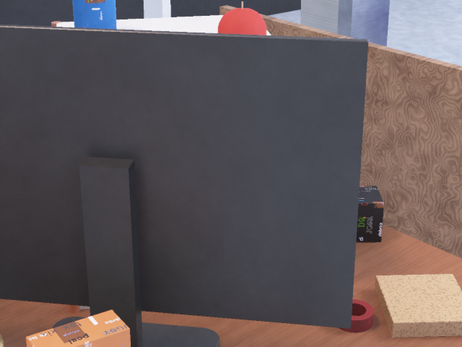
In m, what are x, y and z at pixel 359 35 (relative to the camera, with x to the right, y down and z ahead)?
(0.426, -0.455, 3.028)

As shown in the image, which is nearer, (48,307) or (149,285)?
(149,285)

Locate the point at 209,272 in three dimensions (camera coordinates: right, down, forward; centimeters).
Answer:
(-2.4, 11.3, 105.1)

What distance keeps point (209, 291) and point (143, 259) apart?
86 mm

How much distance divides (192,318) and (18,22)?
141.41 inches

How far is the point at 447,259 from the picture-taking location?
1.372 metres

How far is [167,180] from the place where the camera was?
1.013 metres

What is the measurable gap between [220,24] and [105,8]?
0.580 ft

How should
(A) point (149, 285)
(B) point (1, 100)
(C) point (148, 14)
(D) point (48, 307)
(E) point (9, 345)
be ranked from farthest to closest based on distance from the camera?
(C) point (148, 14), (D) point (48, 307), (E) point (9, 345), (A) point (149, 285), (B) point (1, 100)

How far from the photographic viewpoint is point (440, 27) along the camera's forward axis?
5.222 m

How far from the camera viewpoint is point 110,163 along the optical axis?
3.276ft

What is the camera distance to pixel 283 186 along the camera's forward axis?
39.12 inches

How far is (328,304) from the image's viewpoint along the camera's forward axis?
1.044 meters

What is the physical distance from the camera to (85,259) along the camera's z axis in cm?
107.1

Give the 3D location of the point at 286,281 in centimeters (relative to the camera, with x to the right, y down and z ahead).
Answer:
(6.3, 12.3, 104.1)

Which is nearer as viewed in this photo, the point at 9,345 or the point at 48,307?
the point at 9,345

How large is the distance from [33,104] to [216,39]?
220 millimetres

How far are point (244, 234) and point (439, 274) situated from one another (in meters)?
0.388

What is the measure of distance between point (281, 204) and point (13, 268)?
0.336m

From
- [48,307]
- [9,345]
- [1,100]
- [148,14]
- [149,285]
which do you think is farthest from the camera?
[148,14]

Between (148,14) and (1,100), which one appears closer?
(1,100)

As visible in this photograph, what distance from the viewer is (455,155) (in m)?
1.620

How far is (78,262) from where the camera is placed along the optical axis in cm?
107.4
